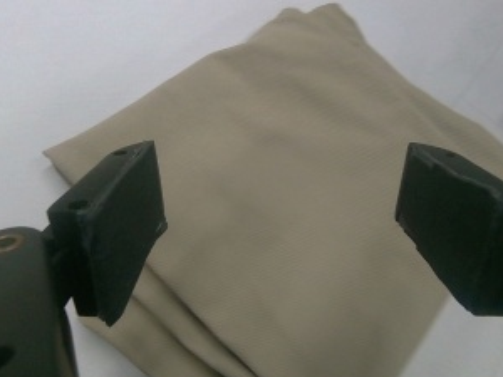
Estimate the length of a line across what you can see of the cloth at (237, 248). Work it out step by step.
Physical size ~ 18.7 cm
Edges: (139, 366), (390, 67)
Size in the image = sqrt((390 - 139)**2 + (366 - 67)**2) = 390 px
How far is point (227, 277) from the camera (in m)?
0.146
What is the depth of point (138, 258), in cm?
9.6
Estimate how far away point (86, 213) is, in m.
0.073
